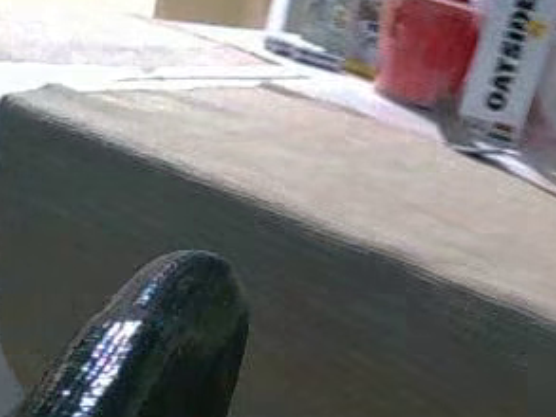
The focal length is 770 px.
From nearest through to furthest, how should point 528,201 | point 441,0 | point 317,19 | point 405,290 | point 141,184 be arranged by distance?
point 405,290 → point 141,184 → point 528,201 → point 441,0 → point 317,19

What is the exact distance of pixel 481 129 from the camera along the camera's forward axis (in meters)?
0.54

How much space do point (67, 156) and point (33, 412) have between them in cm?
25.2

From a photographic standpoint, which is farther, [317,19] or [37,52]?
[317,19]

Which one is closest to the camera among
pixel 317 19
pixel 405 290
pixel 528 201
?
pixel 405 290

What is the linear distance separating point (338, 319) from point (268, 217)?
43 millimetres

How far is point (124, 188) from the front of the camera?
299 mm

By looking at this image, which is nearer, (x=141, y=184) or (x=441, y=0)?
(x=141, y=184)

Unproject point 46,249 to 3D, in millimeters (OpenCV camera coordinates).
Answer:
(-92, 17, 327)

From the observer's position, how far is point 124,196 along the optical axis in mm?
300

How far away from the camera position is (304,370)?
0.27 meters

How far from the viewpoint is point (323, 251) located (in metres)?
0.26

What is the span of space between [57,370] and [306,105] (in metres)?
0.41

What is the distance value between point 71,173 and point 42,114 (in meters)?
0.03

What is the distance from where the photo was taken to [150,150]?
296mm

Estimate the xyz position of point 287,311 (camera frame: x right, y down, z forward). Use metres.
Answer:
(0.004, 0.036, 0.269)

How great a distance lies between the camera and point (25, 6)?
57.5 cm

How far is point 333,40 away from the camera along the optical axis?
72.9 centimetres

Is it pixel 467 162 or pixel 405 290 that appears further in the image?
pixel 467 162

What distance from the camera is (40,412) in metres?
0.07

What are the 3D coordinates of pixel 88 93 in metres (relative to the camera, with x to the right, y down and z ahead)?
(-0.082, -0.050, 0.362)

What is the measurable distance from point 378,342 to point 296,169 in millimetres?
94

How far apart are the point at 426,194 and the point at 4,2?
368 mm
